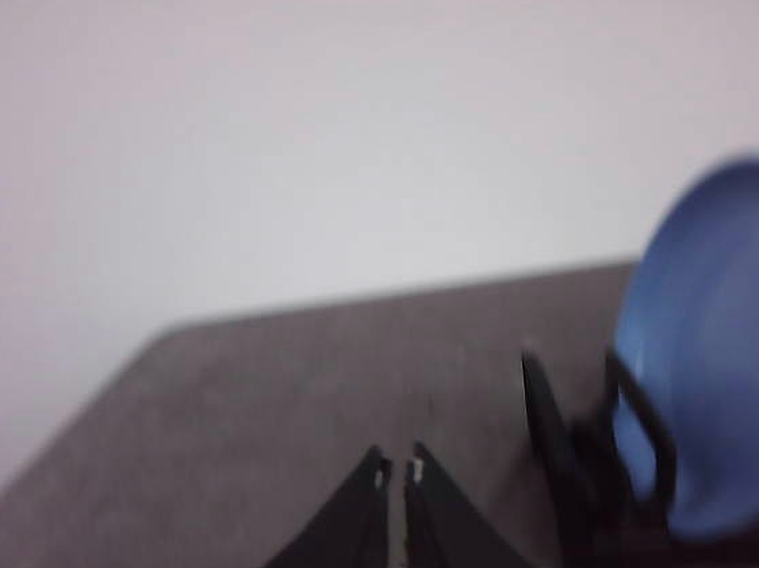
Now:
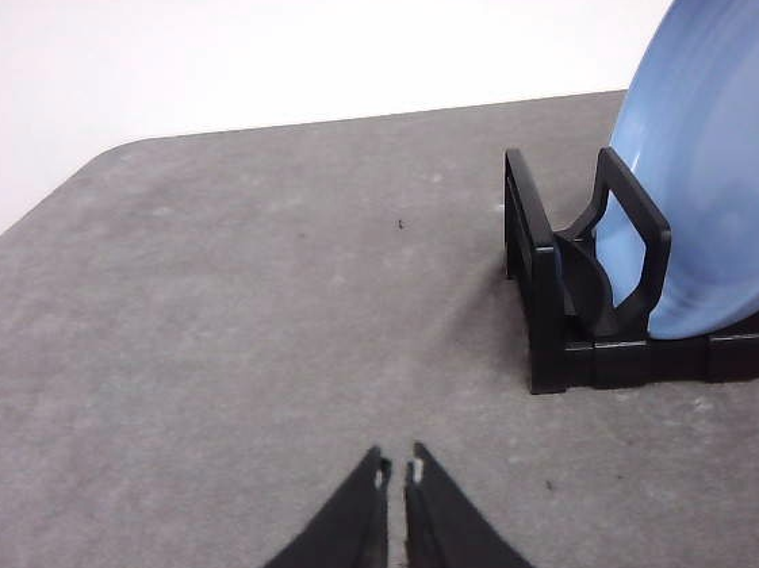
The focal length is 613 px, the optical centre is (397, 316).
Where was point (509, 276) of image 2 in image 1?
[535, 461]
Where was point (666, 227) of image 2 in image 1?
[669, 434]
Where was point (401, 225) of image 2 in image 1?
[431, 406]
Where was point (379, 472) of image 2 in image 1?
on the gripper
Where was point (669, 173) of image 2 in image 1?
[673, 368]
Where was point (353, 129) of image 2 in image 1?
[382, 306]
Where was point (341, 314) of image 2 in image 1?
hidden
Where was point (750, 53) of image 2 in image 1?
[728, 271]
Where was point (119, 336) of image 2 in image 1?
[176, 530]
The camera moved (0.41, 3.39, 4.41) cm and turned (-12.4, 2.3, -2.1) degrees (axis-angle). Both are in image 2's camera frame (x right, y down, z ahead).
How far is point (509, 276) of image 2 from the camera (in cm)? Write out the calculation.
In image 1: (535, 461)
Lens distortion: small
With the camera's turn undone = (535, 461) rotated by (12.4, -2.3, 2.1) degrees = (503, 329)
Disparity in y = 329 - 276 = 53 px
Pixels from centre = 329 - 316 = 13 px
Depth = (focal length * move down - pixels from centre * move ahead) / disparity = (613 * 3.39 - 13 * 4.41) / 53 = (2078.07 - 57.33) / 53 = 2020.74 / 53 = 38.1 cm
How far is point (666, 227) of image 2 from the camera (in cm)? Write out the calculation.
In image 1: (669, 434)
Lens distortion: small
With the camera's turn undone = (669, 434) rotated by (12.4, -2.3, 2.1) degrees = (633, 308)
Disparity in y = 308 - 227 = 81 px
Pixels from centre = 308 - 316 = -8 px
Depth = (focal length * move down - pixels from centre * move ahead) / disparity = (613 * 3.39 - (-8) * 4.41) / 81 = (2078.07 - (-35.28)) / 81 = 2113.35 / 81 = 26.1 cm
